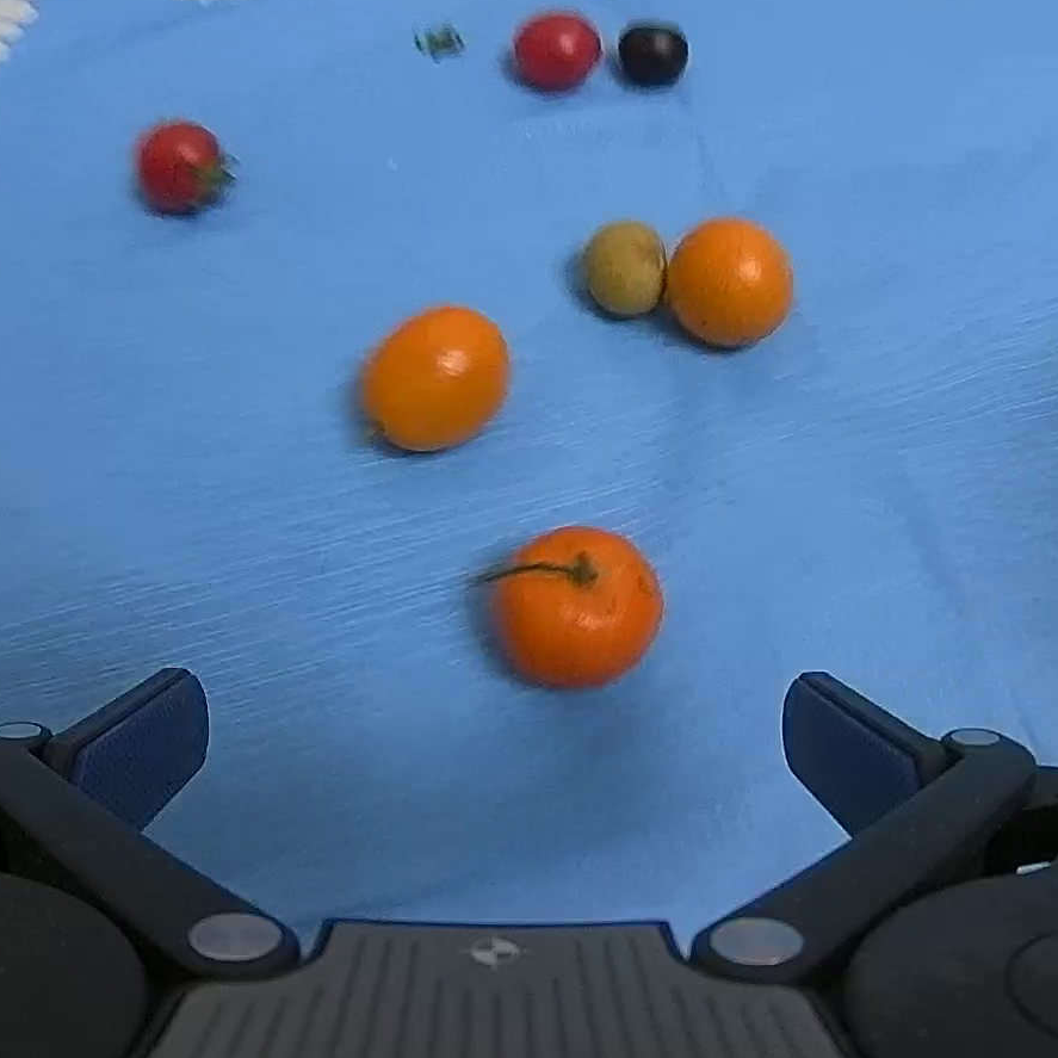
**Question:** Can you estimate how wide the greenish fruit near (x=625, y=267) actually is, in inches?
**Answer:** 1.0in.

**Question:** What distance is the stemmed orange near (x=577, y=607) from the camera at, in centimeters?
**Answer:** 19.2cm.

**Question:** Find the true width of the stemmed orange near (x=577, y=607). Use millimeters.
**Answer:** 41mm.

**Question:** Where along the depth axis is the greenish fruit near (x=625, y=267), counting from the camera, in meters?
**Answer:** 0.253m.

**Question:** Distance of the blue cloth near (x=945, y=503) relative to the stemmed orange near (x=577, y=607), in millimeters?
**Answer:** 118mm.

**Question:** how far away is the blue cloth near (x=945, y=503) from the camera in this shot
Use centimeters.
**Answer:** 23.1cm.

